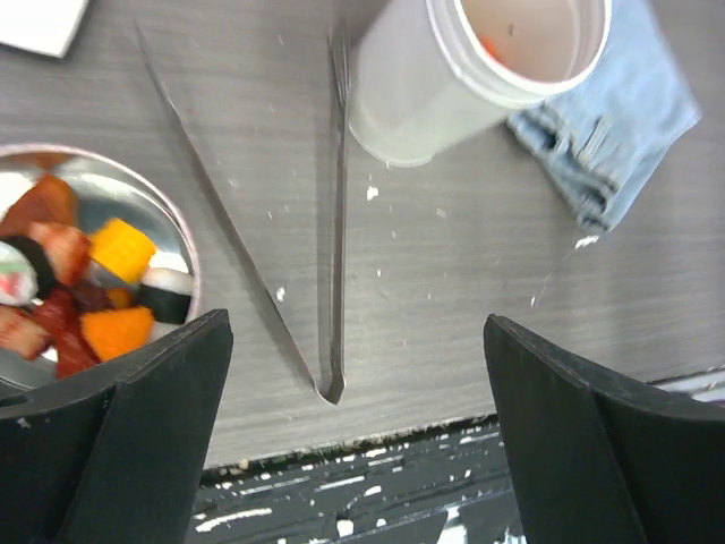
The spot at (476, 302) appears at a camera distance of 389 millimetres.
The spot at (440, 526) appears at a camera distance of 366 millimetres.
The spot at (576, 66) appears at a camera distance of 248 millimetres.
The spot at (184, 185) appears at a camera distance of 300 millimetres.
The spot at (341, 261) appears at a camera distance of 342 millimetres.
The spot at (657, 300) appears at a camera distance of 481 millimetres.
